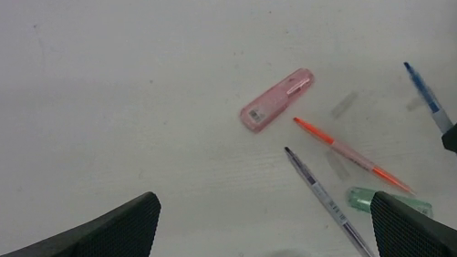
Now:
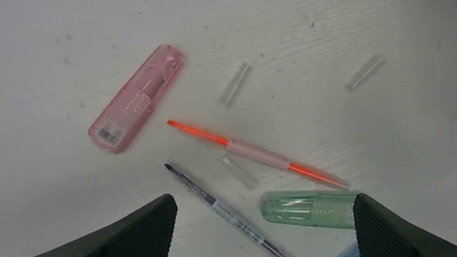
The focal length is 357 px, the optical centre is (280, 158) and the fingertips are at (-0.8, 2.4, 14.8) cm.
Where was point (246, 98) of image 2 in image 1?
[349, 115]
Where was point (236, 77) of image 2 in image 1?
[345, 100]
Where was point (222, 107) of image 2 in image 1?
[331, 117]
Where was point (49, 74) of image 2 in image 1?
[223, 71]
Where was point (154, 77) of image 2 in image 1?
[295, 86]
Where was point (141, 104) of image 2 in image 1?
[281, 101]
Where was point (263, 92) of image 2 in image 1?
[361, 114]
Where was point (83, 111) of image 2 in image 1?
[237, 99]
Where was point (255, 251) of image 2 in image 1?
[337, 231]
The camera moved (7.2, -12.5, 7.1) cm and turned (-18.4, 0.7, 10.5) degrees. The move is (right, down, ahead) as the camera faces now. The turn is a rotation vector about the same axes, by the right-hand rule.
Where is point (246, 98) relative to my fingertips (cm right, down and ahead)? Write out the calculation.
In image 1: (349, 115)
Lens distortion: small
Corrected for the turn = (349, 115) rotated by (18.4, -0.7, -10.5) degrees = (330, -23)
Parallax in y = -23 - 98 = -121 px
Pixels from centre = -23 - 158 = -181 px
Depth = (focal length * move down - pixels from centre * move ahead) / parallax = (357 * (-12.5) - (-181) * 7.1) / (-121) = (-4462.5 - (-1285.1)) / (-121) = -3177.4 / (-121) = 26.3 cm
Right of the camera = (x - centre x) * depth / focal length = (246 - 280) * 26.3 / 357 = -2.5 cm
Down from the camera = (y - centre y) * depth / focal length = (98 - 158) * 26.3 / 357 = -4.4 cm
From the fingertips = (right, down, depth) - fingertips = (-2.5, -4.4, 26.3) - (-0.8, 2.4, 14.8) = (-1.7, -6.8, 11.5) cm
Would closing now pinch that exact spot? no
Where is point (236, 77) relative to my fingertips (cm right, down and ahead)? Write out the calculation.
In image 1: (345, 100)
Lens distortion: small
Corrected for the turn = (345, 100) rotated by (18.4, -0.7, -10.5) degrees = (324, -40)
Parallax in y = -40 - 77 = -117 px
Pixels from centre = -40 - 158 = -198 px
Depth = (focal length * move down - pixels from centre * move ahead) / parallax = (357 * (-12.5) - (-198) * 7.1) / (-117) = (-4462.5 - (-1405.8)) / (-117) = -3056.7 / (-117) = 26.1 cm
Right of the camera = (x - centre x) * depth / focal length = (236 - 280) * 26.1 / 357 = -3.2 cm
Down from the camera = (y - centre y) * depth / focal length = (77 - 158) * 26.1 / 357 = -5.9 cm
From the fingertips = (right, down, depth) - fingertips = (-3.2, -5.9, 26.1) - (-0.8, 2.4, 14.8) = (-2.4, -8.3, 11.3) cm
Would closing now pinch that exact spot? no
